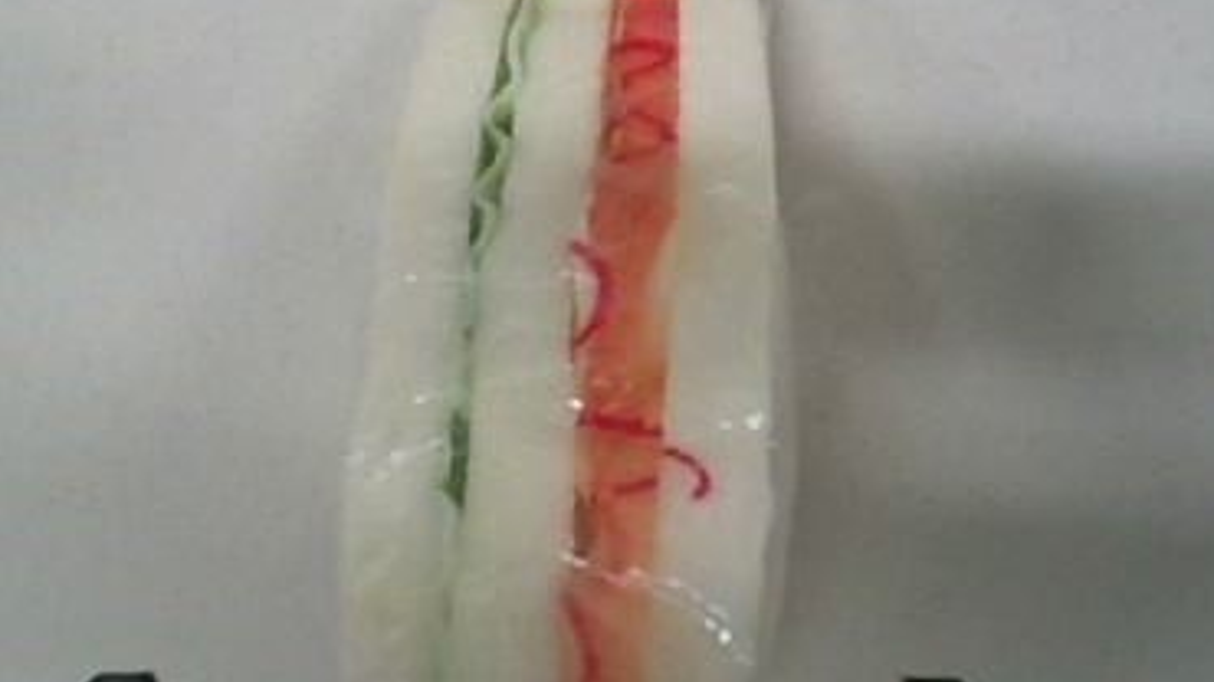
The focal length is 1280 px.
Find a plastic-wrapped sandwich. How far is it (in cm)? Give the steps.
Position in the image: (556, 500)
Opposite edges: (349, 482), (772, 494)
Apparent size = √((772 − 349)² + (494 − 482)²) = 423 px
True size ≈ 4.9 cm
Distance from the camera = focal length × true size / apparent size = 1280 × 4.9 / 423 = 14.8 cm
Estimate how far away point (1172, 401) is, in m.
0.199
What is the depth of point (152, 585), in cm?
23.3
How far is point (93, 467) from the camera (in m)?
0.229
